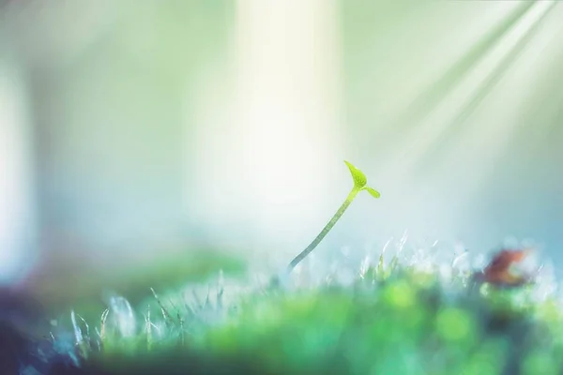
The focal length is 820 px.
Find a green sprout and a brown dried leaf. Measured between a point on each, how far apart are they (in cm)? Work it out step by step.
Green sprout: at (341, 211), depth ≈ 22.4 cm
Brown dried leaf: at (504, 269), depth ≈ 21.0 cm
Gap across the image ≈ 4.3 cm
Depth gap = 22.4 - 21.0 = 1.4 cm
Distance = √(gap across the image² + depth gap²) = √(4.3² + 1.4²) = 4.5 cm
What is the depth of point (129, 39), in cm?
22.8
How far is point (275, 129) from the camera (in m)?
0.231
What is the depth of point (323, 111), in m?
0.233
